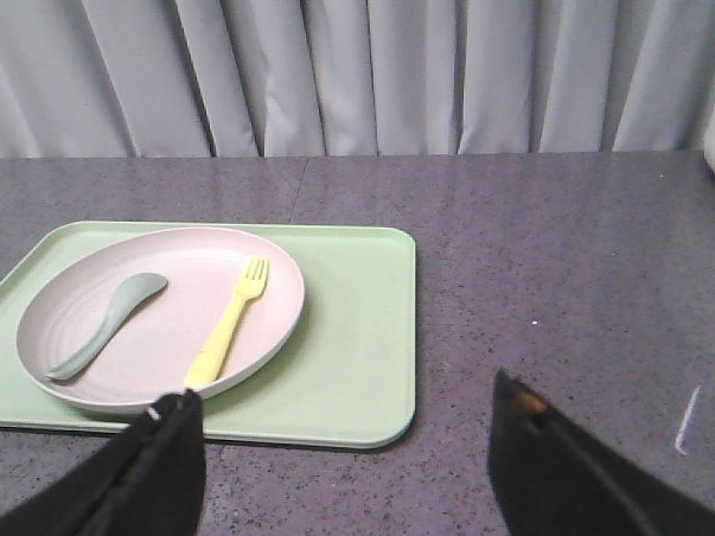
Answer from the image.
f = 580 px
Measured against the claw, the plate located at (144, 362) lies left.
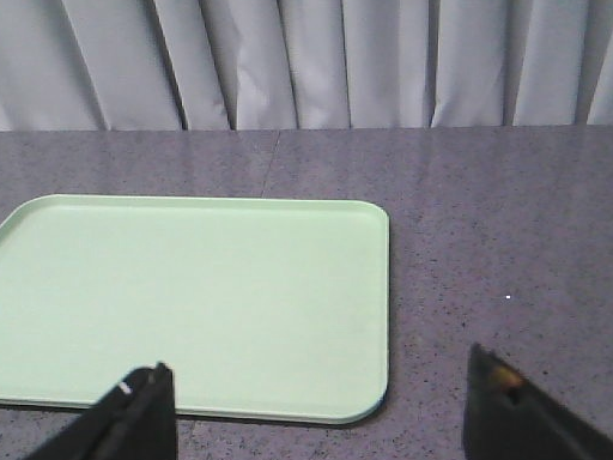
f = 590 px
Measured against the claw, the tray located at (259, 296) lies left.
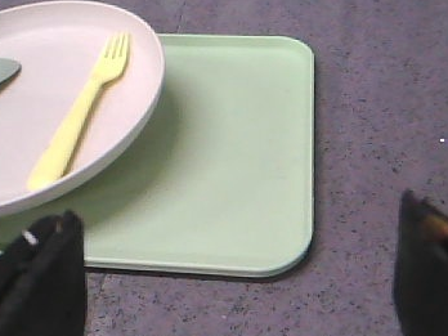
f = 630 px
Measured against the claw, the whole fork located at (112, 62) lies left.
